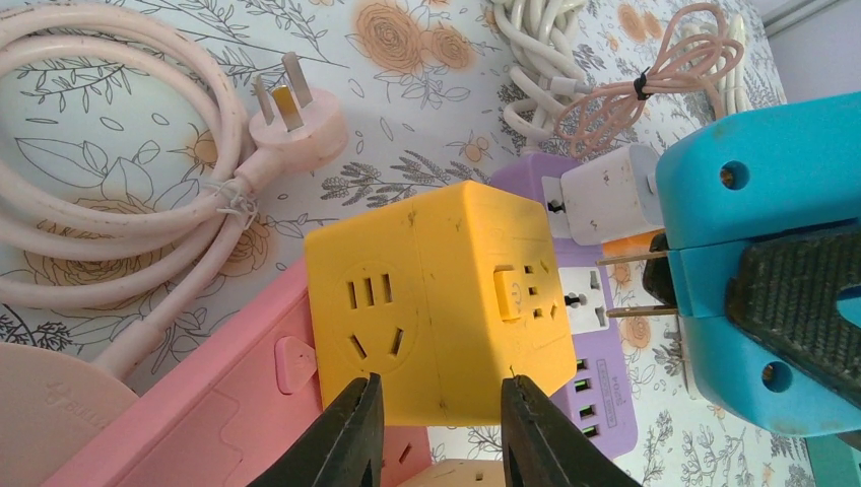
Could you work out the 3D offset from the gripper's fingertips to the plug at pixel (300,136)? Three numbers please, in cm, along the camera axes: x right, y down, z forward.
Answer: (-5.1, -7.3, 6.7)
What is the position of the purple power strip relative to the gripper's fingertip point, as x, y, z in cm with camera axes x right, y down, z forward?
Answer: (4.9, -6.8, 13.4)
